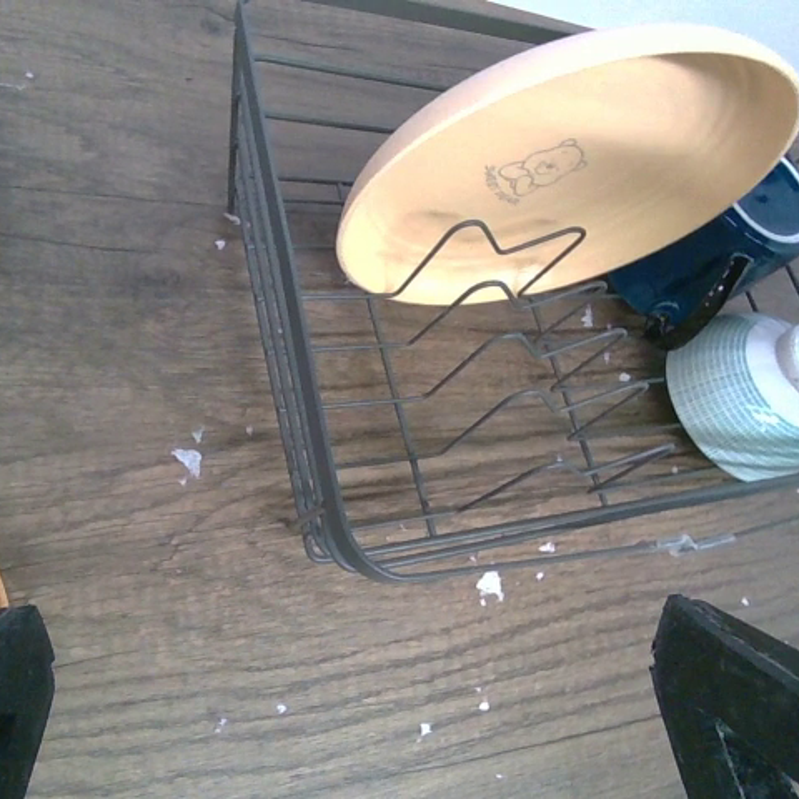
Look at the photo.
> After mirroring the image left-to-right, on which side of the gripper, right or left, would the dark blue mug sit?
left
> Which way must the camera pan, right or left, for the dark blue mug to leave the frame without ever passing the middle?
left
